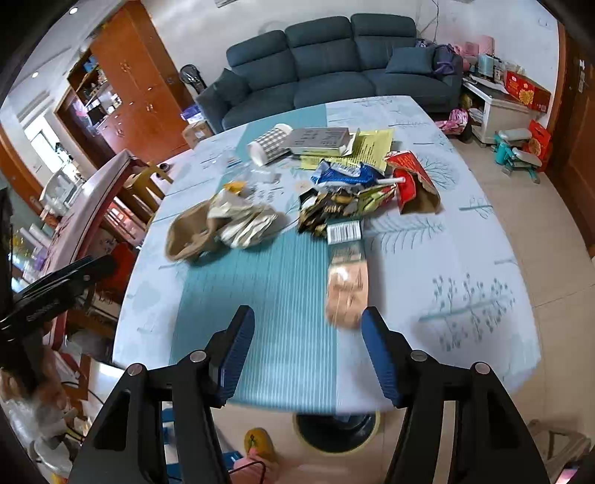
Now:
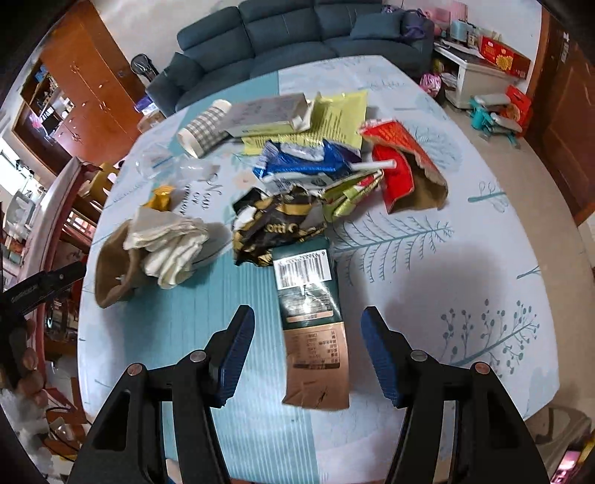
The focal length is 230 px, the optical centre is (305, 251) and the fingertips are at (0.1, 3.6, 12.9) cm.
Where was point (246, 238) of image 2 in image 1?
[309, 214]
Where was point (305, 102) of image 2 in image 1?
[348, 134]
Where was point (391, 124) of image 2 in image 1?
[406, 154]
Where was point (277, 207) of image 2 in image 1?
[331, 197]
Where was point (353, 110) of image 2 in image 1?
[382, 142]
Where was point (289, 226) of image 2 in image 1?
[338, 208]
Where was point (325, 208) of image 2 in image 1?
[359, 204]
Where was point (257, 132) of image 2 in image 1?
[313, 153]
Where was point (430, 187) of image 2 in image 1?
[429, 197]
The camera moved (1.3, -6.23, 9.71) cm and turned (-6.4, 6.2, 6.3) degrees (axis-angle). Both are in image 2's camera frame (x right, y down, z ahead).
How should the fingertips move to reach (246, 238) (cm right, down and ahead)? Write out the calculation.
Same point in image 1: (309, 214)
Lens distortion: small
With the camera's turn undone = (309, 214) rotated by (6.4, -6.2, -6.3) degrees = (278, 188)
Parallax in y = 188 - 238 = -50 px
Pixels from centre = 188 - 251 = -63 px
Depth = (focal length * move down - pixels from centre * move ahead) / parallax = (230 * (-6.23) - (-63) * 9.71) / (-50) = (-1432.9 - (-611.73)) / (-50) = -821.17 / (-50) = 16.4 cm
Right of the camera = (x - centre x) * depth / focal length = (246 - 305) * 16.4 / 230 = -4.2 cm
Down from the camera = (y - centre y) * depth / focal length = (238 - 251) * 16.4 / 230 = -0.9 cm
From the fingertips = (right, down, depth) - fingertips = (-4.2, -0.9, 16.4) - (0.1, 3.6, 12.9) = (-4.3, -4.5, 3.5) cm
If I closed now, would that point be between the fingertips? no
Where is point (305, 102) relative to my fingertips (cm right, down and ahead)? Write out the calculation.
Same point in image 1: (348, 134)
Lens distortion: too large to triangulate
Depth by eye ~ 25.1 cm
Right of the camera ~ 0.0 cm
Down from the camera ~ -19.2 cm
From the fingertips = (right, down, depth) - fingertips = (0.0, -19.2, 25.1) - (0.1, 3.6, 12.9) = (-0.1, -22.8, 12.2) cm
If I closed now, would that point be between the fingertips? no
